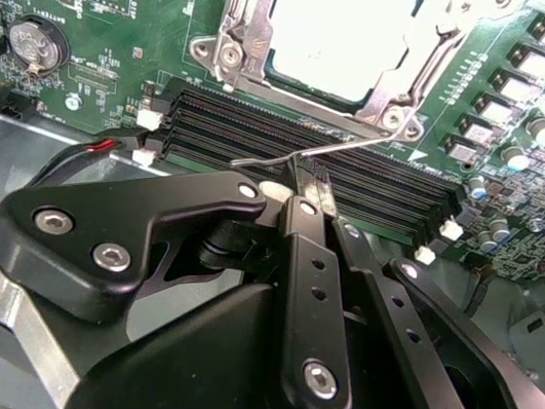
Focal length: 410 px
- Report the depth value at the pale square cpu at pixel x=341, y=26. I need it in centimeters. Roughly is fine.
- 14cm
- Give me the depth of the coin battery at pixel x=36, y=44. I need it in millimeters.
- 165mm
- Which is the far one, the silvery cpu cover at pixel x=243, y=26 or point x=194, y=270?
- the silvery cpu cover at pixel x=243, y=26
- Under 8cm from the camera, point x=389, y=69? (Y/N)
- N
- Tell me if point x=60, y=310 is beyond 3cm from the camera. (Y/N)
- Y
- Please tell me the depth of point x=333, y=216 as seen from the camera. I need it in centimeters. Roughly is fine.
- 13cm
